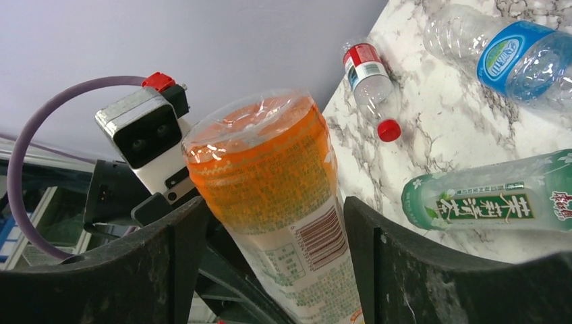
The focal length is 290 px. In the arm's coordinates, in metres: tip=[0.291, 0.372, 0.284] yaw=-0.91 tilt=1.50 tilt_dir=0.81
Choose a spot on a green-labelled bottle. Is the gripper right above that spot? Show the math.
Green-labelled bottle: at (509, 195)
Spot straight below the gripper: (560, 250)
Gap right in the picture ≈ 0.009 m (as if seen from straight overhead; perspective puts the point's pixel left of the landing spot)
Gap up in the picture ≈ 0.037 m
Picture right, in the arm's axes = (cos(yaw), sin(yaw)) = (cos(-0.91), sin(-0.91)) = (0.614, -0.790)
Picture up, in the arm's axes = (-sin(yaw), cos(yaw)) = (0.790, 0.614)
Move = gap right · picture right + gap up · picture up = 0.009 · (0.614, -0.790) + 0.037 · (0.790, 0.614) = (0.035, 0.016) m
Goal = tip + move = (0.291, 0.372) + (0.035, 0.016) = (0.326, 0.388) m
Length of the move = √(0.035² + 0.016²) = 0.038 m
Lined up (within 0.02 m)? 0.038 ≥ 0.02, so no
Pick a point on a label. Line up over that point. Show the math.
Label: at (515, 40)
Spot straight below the gripper: (560, 250)
Gap right in the picture ≈ 0.065 m (as if seen from straight overhead; perspective puts the point's pixel left of the landing spot)
Gap up in the picture ≈ 0.166 m
Picture right, in the arm's axes = (cos(yaw), sin(yaw)) = (cos(-0.91), sin(-0.91)) = (0.614, -0.790)
Picture up, in the arm's axes = (-sin(yaw), cos(yaw)) = (0.790, 0.614)
Move = gap right · picture right + gap up · picture up = 0.065 · (0.614, -0.790) + 0.166 · (0.790, 0.614) = (0.171, 0.051) m
Goal = tip + move = (0.291, 0.372) + (0.171, 0.051) = (0.462, 0.423) m
Length of the move = √(0.171² + 0.051²) = 0.178 m
Lined up already (within 0.02 m)? 0.178 ≥ 0.02, so no
